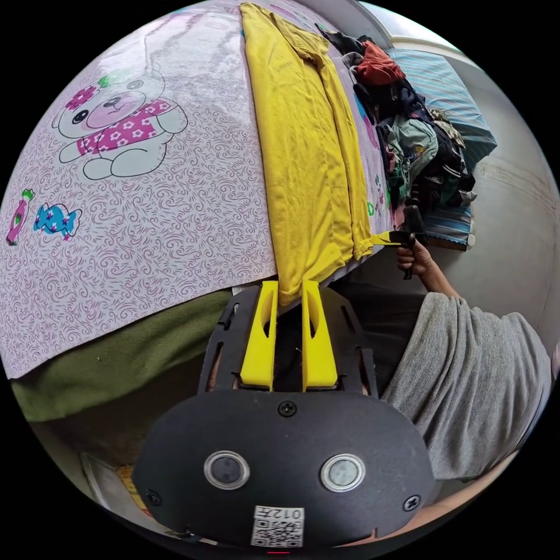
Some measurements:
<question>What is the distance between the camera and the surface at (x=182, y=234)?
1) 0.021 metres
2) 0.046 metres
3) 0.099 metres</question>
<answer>3) 0.099 metres</answer>
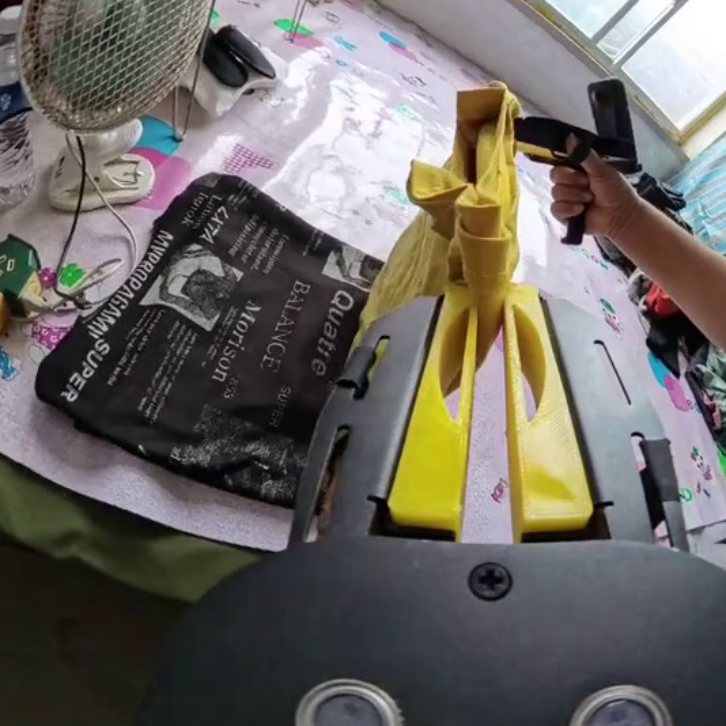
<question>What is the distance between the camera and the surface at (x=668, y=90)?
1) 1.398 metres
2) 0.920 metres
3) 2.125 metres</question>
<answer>1) 1.398 metres</answer>
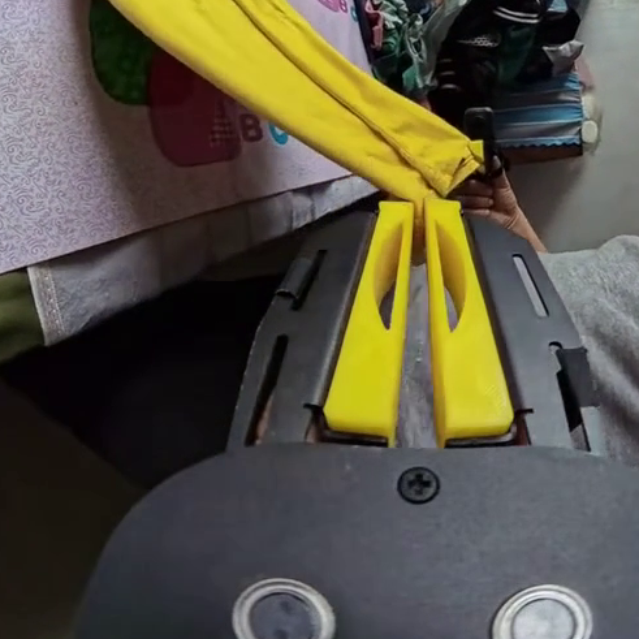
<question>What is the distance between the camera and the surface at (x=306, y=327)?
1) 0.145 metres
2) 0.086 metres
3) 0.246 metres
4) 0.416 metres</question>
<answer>2) 0.086 metres</answer>
